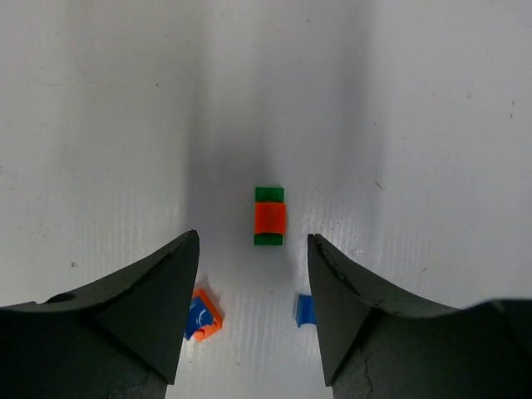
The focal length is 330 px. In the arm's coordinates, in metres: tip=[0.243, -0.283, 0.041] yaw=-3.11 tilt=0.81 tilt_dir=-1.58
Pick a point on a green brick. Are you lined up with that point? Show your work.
Green brick: at (264, 194)
Spot straight below the gripper: (252, 231)
Error right in the image ≈ 0.007 m
Error up in the image ≈ 0.020 m
Image right, in the arm's axes = (cos(yaw), sin(yaw)) = (cos(-3.11), sin(-3.11)) = (-1.000, -0.032)
Image up, in the arm's axes = (-sin(yaw), cos(yaw)) = (0.032, -1.000)
Move = error right · image right + error up · image up = 0.007 · (-1.000, -0.032) + 0.020 · (0.032, -1.000) = (-0.006, -0.020) m
Goal = tip + move = (0.243, -0.283) + (-0.006, -0.020) = (0.237, -0.303) m
Distance to move = √((-0.006)² + (-0.020)²) = 0.021 m
Lined up (within 0.02 m)? 0.021 ≥ 0.02, so no
